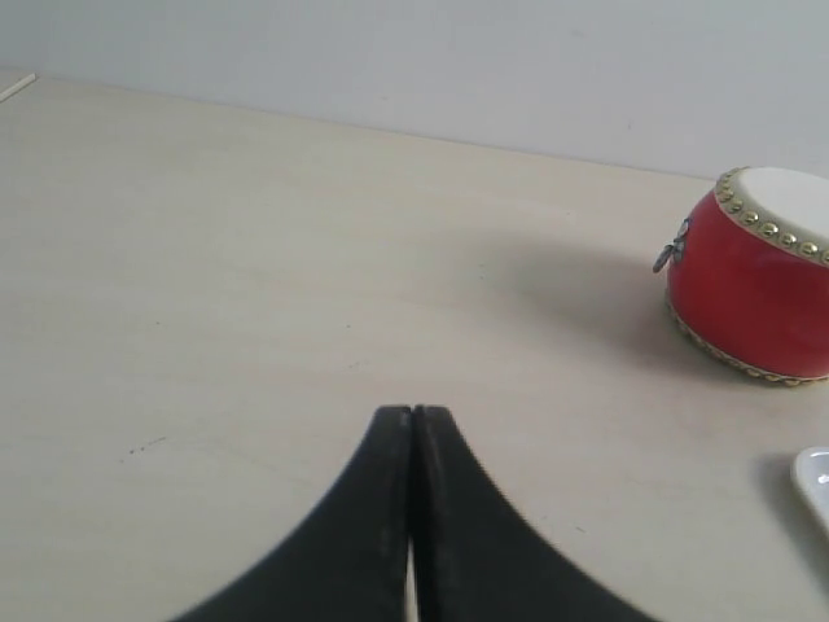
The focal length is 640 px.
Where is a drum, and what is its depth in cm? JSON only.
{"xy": [759, 277], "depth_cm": 39.1}
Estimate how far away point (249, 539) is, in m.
0.286
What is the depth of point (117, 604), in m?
0.257
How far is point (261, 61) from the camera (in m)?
0.641
